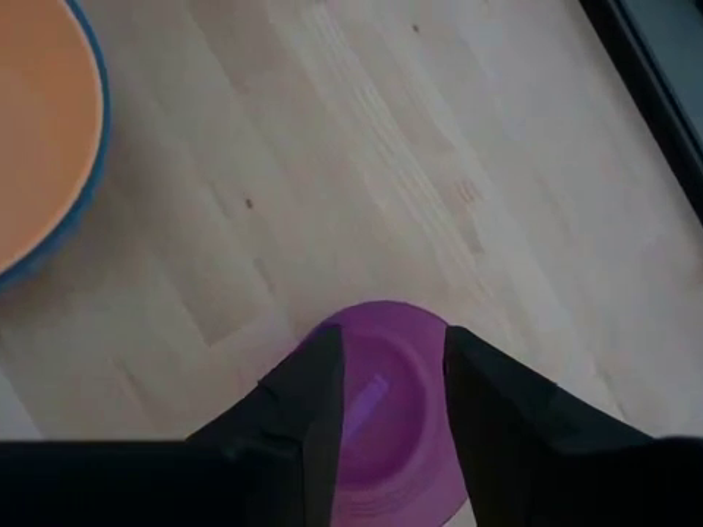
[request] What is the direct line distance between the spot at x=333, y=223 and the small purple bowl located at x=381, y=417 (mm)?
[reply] 120 mm.
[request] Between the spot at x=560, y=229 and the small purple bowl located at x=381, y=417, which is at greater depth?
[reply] The spot at x=560, y=229.
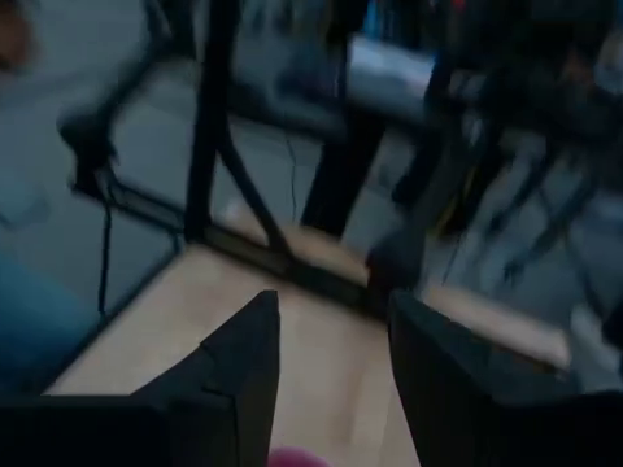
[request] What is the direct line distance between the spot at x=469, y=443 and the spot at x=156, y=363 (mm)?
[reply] 580 mm.
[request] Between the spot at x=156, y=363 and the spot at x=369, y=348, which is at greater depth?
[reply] The spot at x=369, y=348.
